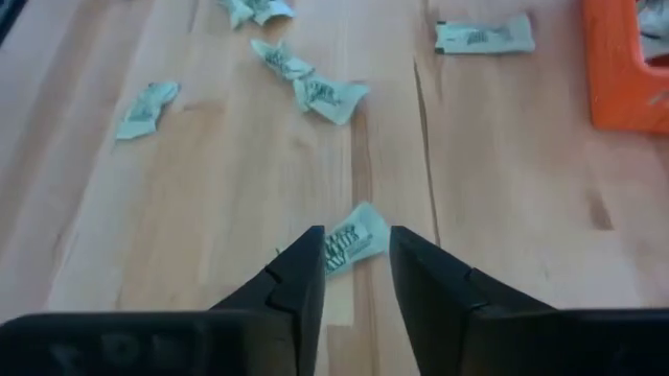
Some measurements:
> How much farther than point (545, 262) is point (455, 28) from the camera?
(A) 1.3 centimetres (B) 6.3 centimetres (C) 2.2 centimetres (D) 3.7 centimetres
(B) 6.3 centimetres
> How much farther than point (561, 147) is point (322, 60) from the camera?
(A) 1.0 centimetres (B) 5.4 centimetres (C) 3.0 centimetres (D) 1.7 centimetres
(B) 5.4 centimetres
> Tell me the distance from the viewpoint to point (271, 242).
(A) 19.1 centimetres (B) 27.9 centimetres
(A) 19.1 centimetres
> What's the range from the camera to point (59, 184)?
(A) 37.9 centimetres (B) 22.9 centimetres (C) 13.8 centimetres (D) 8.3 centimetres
(B) 22.9 centimetres
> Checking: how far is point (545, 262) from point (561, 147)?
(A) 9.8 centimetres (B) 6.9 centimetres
(B) 6.9 centimetres
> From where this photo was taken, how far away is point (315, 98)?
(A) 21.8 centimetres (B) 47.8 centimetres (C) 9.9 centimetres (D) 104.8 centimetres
(A) 21.8 centimetres
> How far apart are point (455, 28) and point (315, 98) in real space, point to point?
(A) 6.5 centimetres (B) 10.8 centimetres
(B) 10.8 centimetres
